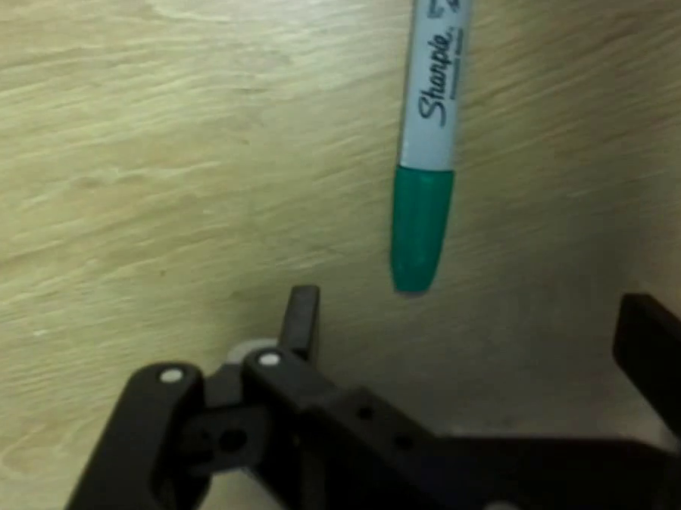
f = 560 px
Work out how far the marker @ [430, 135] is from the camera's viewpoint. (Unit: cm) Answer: approx. 20.4 centimeters
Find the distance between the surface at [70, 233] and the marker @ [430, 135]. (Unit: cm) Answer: approx. 14.5 centimeters
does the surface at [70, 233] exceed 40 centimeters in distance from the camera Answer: no
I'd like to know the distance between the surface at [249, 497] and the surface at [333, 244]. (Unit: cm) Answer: approx. 14.0 centimeters
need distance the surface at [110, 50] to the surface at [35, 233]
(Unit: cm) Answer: approx. 7.7 centimeters
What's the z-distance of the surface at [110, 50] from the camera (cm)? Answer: approx. 20.0 centimeters
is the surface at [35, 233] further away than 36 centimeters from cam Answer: no
